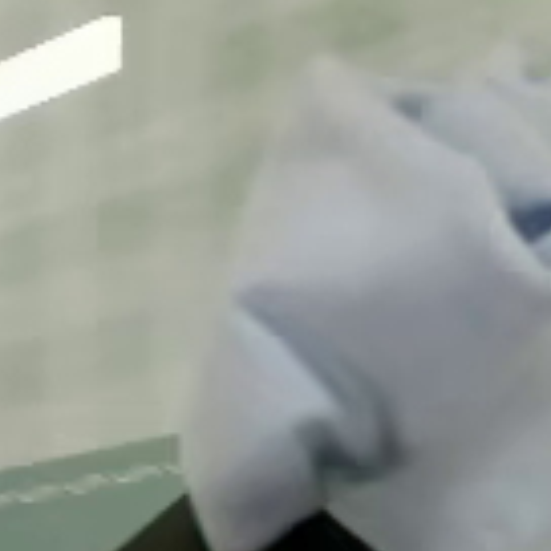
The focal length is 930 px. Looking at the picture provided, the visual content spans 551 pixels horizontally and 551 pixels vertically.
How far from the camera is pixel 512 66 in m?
0.472

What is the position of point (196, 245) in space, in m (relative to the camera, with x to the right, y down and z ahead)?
(-0.046, -0.018, 0.536)

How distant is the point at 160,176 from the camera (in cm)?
55.7

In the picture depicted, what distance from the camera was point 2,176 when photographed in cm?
61.4

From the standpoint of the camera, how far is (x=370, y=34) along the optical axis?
511mm

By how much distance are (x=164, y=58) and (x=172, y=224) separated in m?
0.107

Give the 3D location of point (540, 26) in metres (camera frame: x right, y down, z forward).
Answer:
(0.130, -0.122, 0.470)

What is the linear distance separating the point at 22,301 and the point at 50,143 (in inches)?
4.11

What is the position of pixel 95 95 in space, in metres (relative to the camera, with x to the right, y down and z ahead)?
(-0.115, -0.115, 0.592)

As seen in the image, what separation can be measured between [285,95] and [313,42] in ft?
0.107

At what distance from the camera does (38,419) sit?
0.561m

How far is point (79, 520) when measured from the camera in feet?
1.749

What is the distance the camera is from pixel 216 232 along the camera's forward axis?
0.531m

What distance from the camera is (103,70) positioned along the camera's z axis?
1.945 feet

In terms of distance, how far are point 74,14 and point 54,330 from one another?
0.210 metres

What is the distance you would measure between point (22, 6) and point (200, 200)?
8.43 inches

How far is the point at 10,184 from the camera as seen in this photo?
60.9 centimetres

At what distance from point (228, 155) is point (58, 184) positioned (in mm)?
124
